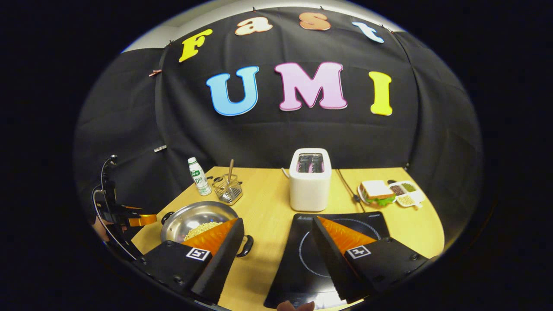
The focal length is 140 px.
### I'd like the distance from the camera to the cooktop near (311, 249). Use a full sentence.
The distance between the lens and the cooktop near (311, 249) is 25.6 centimeters.

### Given 60 centimeters, is the sandwich near (376, 191) nearer the camera than that? Write 1 for yes and 0 for no.
1

### Which of the spot at (299, 236) and the spot at (276, 228) is at the front, depth-wise? Use a full sentence.
Of the two, the spot at (299, 236) and the spot at (276, 228), the one nearest the camera is the spot at (299, 236).

### Depth of the toaster near (309, 179) from the viewer? Use a full sentence.
Along the camera's viewing axis, the toaster near (309, 179) is 37.6 centimeters out.

### The spot at (341, 210) or the spot at (198, 153), which one's closer? Use a full sentence.
Between the spot at (198, 153) and the spot at (341, 210), the lens is nearest to the spot at (341, 210).

### Range to the pot near (199, 220)? Use a full sentence.
The pot near (199, 220) sits 37.4 centimeters from the camera.

